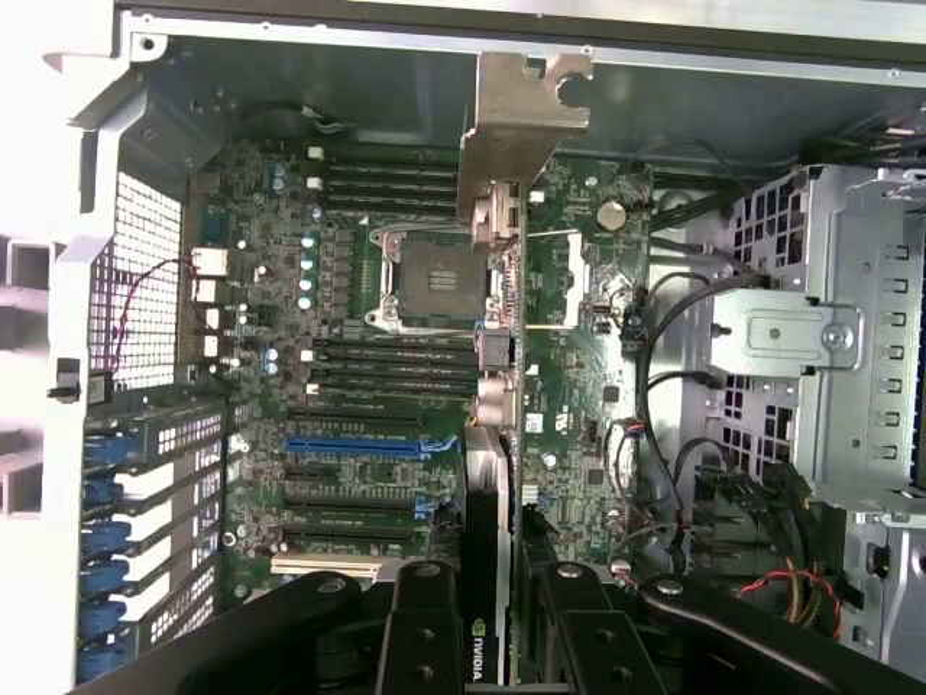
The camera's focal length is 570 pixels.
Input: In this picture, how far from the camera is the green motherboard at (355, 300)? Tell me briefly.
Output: Its depth is about 390 millimetres.
